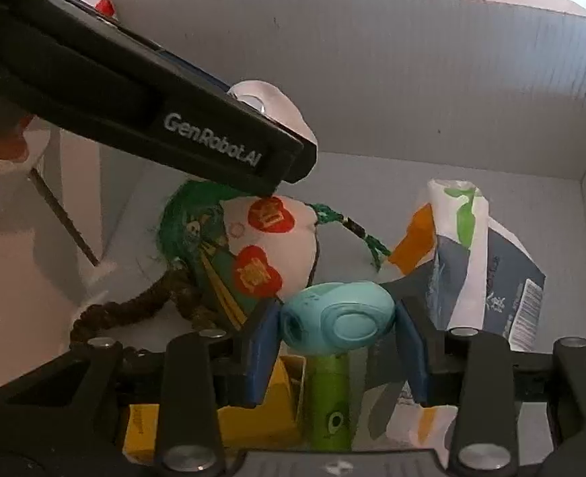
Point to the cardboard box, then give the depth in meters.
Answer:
[410,77], 0.242 meters

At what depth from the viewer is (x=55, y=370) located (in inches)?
3.22

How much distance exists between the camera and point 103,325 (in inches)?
9.48

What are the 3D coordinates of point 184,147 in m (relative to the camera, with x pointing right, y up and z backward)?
(-0.024, 0.019, -0.105)

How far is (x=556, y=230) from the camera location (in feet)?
0.824

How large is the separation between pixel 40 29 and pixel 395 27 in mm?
182

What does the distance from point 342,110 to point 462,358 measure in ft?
0.661

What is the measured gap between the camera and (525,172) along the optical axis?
0.271 metres

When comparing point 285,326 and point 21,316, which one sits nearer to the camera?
point 285,326

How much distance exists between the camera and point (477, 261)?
0.169 metres

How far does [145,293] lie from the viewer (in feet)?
0.808

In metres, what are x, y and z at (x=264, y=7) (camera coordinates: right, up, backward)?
(-0.016, 0.112, -0.228)

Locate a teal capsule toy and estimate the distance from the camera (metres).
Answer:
[340,317], 0.127 metres

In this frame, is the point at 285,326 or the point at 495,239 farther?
the point at 495,239

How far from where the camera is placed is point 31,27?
0.258 feet

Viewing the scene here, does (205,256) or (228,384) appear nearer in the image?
(228,384)

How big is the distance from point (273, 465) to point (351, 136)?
245mm

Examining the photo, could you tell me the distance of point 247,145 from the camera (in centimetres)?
11.5

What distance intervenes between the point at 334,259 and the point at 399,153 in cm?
7.8
